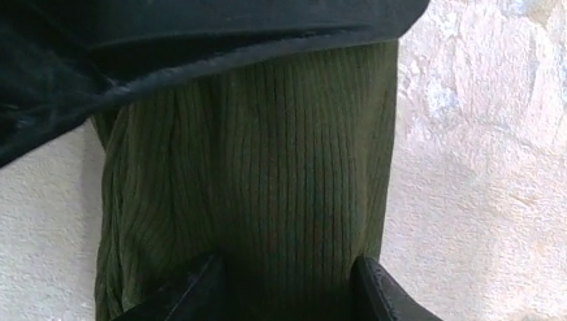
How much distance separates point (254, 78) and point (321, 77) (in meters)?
0.015

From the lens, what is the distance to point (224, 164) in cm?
13.1

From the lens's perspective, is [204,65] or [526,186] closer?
[204,65]

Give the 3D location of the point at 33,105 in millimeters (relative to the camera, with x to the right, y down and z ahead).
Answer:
(-28, -6, 66)

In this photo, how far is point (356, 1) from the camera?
103mm

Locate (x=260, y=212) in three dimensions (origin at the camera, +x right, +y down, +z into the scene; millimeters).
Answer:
(-5, 12, 131)

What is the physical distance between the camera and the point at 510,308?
18.1 cm

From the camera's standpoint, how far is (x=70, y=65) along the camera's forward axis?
69 millimetres

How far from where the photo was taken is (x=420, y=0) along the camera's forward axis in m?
0.118

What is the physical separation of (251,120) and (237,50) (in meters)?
0.042

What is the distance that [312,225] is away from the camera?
0.132 meters

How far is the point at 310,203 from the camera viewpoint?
131mm

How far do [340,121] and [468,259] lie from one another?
75 mm

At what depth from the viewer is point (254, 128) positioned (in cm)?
12.8

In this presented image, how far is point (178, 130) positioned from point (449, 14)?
83 mm

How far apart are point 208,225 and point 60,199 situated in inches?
1.53

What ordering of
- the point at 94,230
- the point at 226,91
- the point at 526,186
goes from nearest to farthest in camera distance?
1. the point at 226,91
2. the point at 94,230
3. the point at 526,186

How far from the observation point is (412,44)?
0.516ft

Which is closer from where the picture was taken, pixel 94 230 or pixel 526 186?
pixel 94 230

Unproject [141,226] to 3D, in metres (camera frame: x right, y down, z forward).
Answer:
(-0.034, 0.016, 0.138)

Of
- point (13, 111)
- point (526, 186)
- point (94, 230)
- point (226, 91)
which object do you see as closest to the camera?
point (13, 111)

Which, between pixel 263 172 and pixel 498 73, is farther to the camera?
pixel 498 73
